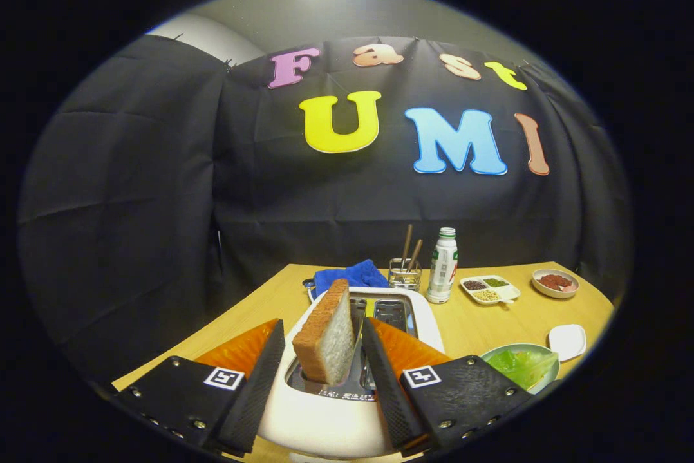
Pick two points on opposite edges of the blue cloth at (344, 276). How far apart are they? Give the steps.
Real size ~ 16.7 cm
Edge pixels: (314, 281), (380, 272)
Size in the image = sqrt((380 - 314)**2 + (281 - 272)**2) = 67 px
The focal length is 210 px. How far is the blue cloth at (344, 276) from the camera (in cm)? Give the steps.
Distance from the camera = focal length * real size / size in the image = 210 * 16.7 / 67 = 52.3 cm
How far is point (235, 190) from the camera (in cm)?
82.9
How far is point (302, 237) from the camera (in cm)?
77.3
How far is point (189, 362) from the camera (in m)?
0.065
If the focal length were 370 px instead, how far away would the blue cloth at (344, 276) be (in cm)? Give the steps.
Distance from the camera = focal length * real size / size in the image = 370 * 16.7 / 67 = 92.2 cm
